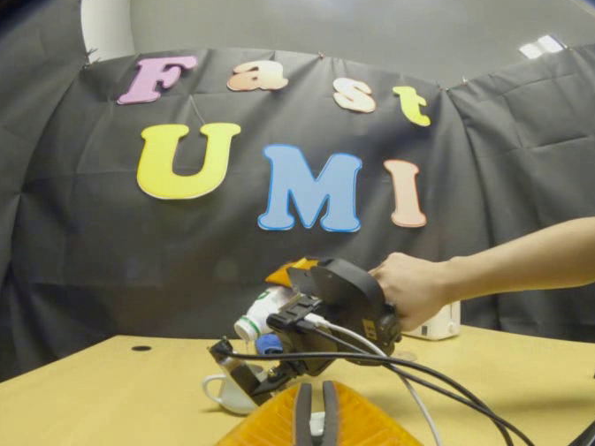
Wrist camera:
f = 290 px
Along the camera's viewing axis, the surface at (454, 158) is 1.13 meters out.
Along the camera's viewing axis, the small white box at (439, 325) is 0.69 meters out.
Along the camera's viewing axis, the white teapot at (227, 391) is 0.35 meters out.
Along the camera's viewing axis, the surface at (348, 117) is 1.11 meters out.
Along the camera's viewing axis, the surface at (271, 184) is 0.94 meters out.
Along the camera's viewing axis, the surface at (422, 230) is 1.05 meters out.
